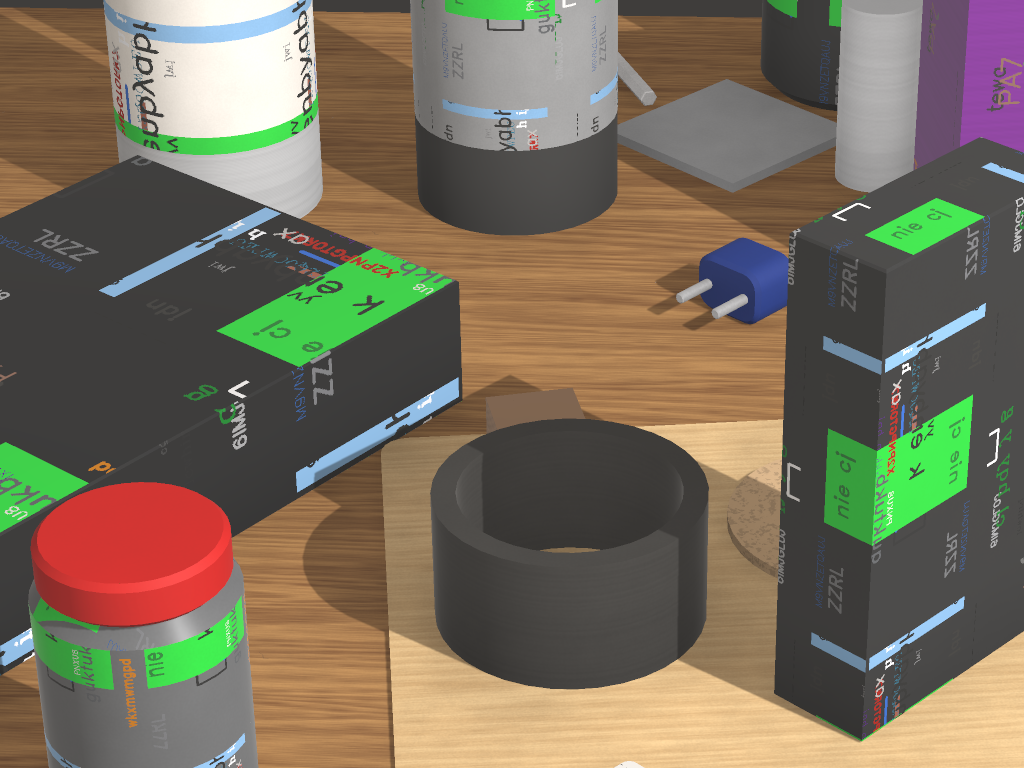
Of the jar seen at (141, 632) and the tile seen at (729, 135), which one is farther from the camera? the tile
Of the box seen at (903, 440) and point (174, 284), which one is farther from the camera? point (174, 284)
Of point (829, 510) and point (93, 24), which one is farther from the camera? point (93, 24)
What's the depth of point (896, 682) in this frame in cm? approximately 91.5 cm
